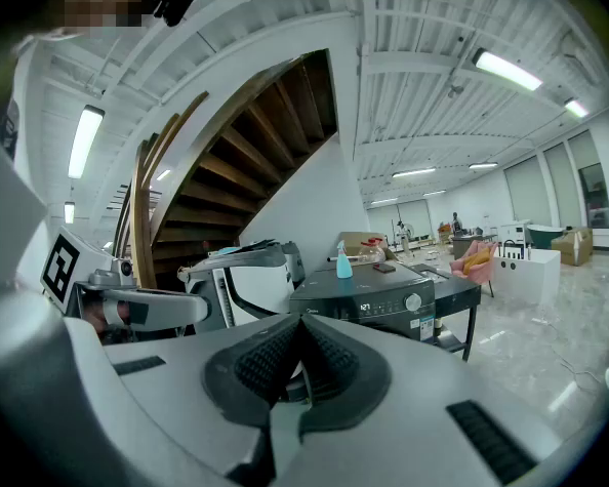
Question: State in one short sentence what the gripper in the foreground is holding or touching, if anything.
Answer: The gripper doesn't appear to be holding anything.

Question: So which is further, pixel (242, 173) or the dial at (413, 305)?
Answer: Pixel (242, 173).

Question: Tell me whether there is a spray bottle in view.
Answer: Yes, there is one.

Question: If I'm looking through this camera, how far away is pixel (174, 159)?
Answer: 95 centimeters.

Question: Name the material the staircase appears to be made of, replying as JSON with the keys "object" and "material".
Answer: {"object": "staircase", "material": "wood"}

